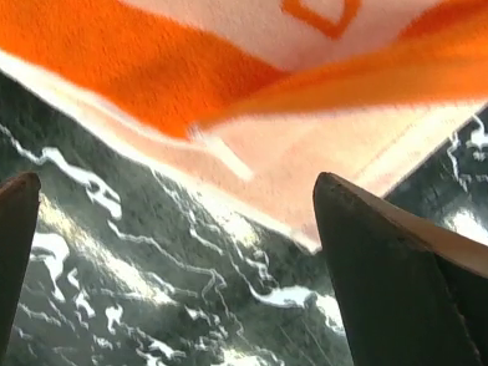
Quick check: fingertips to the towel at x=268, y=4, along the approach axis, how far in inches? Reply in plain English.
Along the gripper's pointing direction, the towel lies ahead of the fingertips by 2.8 in.
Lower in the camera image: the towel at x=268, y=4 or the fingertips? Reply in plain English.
The fingertips are lower in the camera image.
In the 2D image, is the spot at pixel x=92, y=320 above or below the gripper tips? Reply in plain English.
The spot at pixel x=92, y=320 appears below the gripper tips in the 2D image.
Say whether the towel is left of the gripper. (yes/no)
No
